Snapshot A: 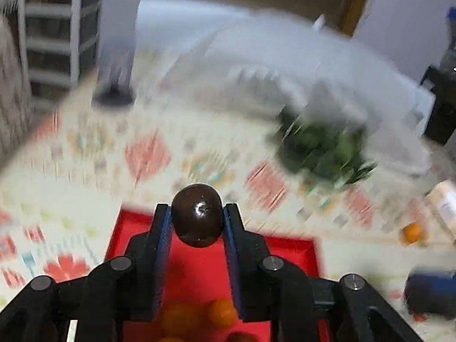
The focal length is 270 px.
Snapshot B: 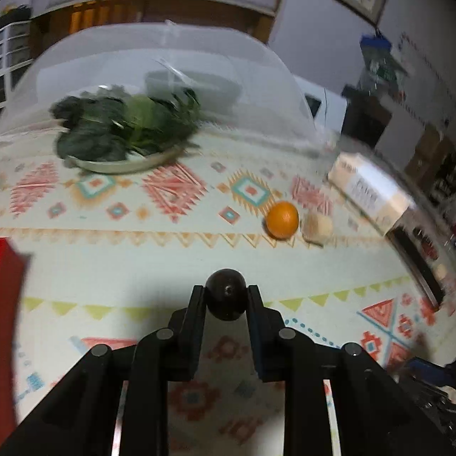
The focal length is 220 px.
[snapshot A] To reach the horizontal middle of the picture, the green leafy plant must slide left.
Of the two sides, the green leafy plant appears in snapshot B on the left.
